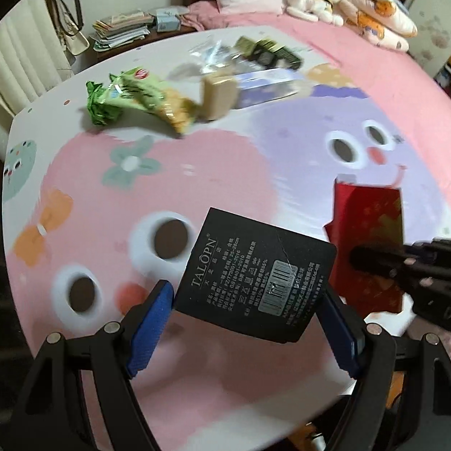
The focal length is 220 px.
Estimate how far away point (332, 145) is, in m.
0.26
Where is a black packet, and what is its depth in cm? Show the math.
Location: (256, 274)
Endpoints: (238, 333), (272, 225)
Size in pixels = √((272 - 238)² + (333 - 225)²) = 113 px
Physical size ≈ 5.6 cm
Distance from the camera = focal length × physical size / size in pixels = 220 × 5.6 / 113 = 10.9 cm
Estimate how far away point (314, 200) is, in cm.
22.9
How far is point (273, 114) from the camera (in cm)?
26.4
